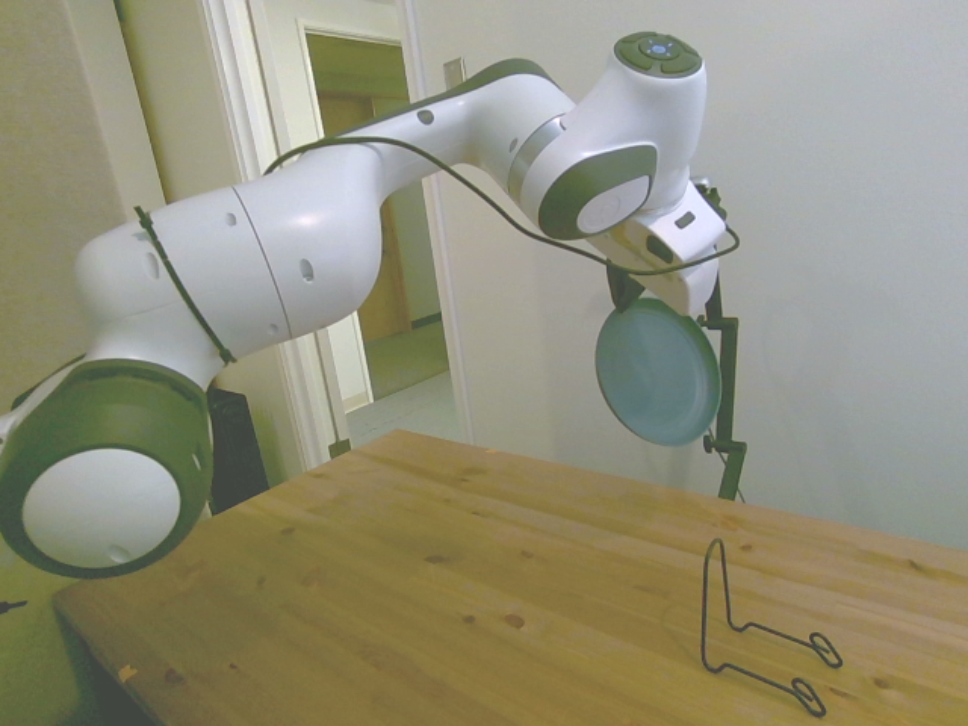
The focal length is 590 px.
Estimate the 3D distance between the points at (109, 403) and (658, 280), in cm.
50.0
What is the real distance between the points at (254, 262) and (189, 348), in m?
0.066
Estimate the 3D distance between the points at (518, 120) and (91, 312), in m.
0.337
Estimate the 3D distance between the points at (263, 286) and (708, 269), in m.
0.414
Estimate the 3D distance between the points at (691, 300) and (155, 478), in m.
0.487
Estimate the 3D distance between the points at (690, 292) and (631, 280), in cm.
10.5
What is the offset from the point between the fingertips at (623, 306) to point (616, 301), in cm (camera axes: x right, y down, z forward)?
-1.3, -0.4, -1.6
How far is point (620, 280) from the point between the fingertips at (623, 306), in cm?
6.4
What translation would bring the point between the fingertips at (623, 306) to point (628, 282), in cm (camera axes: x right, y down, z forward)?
-1.1, -2.1, -6.9
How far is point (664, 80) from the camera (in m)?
0.441
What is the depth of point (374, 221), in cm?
40.8
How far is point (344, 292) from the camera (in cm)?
39.6
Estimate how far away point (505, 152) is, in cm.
49.3
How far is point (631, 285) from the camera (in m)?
0.685
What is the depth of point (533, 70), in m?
0.515
